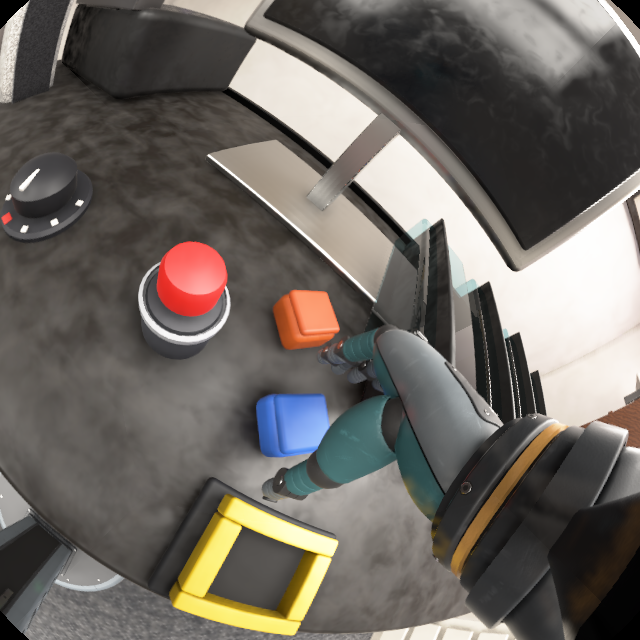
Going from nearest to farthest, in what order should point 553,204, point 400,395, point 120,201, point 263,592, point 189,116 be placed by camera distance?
1. point 400,395
2. point 263,592
3. point 120,201
4. point 553,204
5. point 189,116

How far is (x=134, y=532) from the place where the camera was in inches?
4.41

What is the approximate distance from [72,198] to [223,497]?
33.3 cm

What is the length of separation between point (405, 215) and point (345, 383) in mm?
1707

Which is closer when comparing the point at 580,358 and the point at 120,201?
the point at 120,201

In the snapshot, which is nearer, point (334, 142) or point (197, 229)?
point (197, 229)

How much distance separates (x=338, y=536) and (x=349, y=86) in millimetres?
559

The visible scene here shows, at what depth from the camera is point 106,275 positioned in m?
0.185

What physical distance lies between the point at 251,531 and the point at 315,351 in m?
0.202

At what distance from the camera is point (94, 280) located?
0.575ft

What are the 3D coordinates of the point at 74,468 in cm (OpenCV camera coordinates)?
(-18.1, 10.9, 10.7)

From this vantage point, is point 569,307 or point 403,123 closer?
point 403,123

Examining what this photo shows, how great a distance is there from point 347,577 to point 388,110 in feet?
1.890

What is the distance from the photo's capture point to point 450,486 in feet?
0.182

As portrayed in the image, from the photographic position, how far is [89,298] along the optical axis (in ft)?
0.548

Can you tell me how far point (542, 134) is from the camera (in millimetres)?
189

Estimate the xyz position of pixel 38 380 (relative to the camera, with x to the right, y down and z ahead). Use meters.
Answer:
(-0.220, 0.047, 0.113)

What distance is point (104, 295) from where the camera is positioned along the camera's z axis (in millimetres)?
178

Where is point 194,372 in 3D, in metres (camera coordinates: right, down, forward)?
(-0.109, 0.046, 0.206)

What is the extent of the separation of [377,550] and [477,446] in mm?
279

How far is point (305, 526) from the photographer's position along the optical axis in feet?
0.600

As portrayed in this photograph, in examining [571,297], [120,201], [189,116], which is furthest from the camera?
[571,297]

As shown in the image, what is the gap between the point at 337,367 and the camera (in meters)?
0.221
